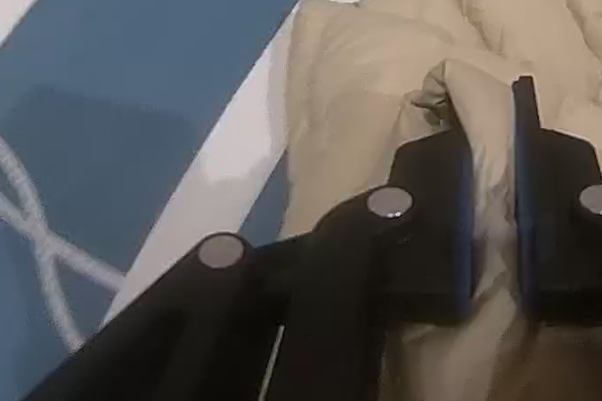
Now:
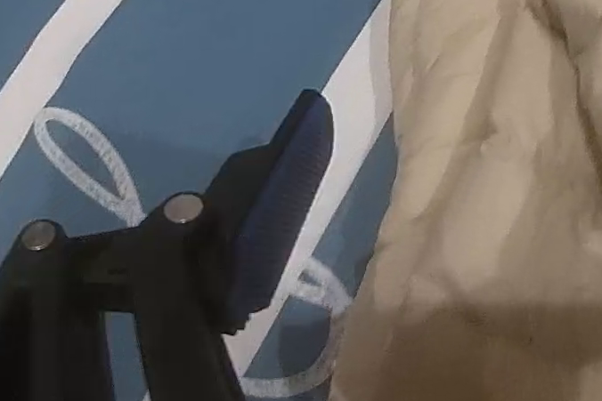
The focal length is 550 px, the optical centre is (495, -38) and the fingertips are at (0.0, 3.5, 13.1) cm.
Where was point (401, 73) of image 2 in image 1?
[295, 119]
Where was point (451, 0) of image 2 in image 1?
[351, 40]
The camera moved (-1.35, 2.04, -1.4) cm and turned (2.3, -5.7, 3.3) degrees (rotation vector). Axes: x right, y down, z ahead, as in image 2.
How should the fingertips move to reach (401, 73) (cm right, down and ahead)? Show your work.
In image 1: (295, 119)
Lens distortion: too large to triangulate
Estimated depth ≈ 18.8 cm
Right of the camera = (x − centre x) × depth / focal length = (401 − 495) × 18.8 / 550 = -3.2 cm
Down from the camera = (y − centre y) × depth / focal length = (73 − (-38)) × 18.8 / 550 = 3.8 cm
From the fingertips = (right, down, depth) − fingertips = (-3.2, 3.8, 18.8) − (0.0, 3.5, 13.1) = (-3.2, 0.3, 5.7) cm
Between the fingers? no
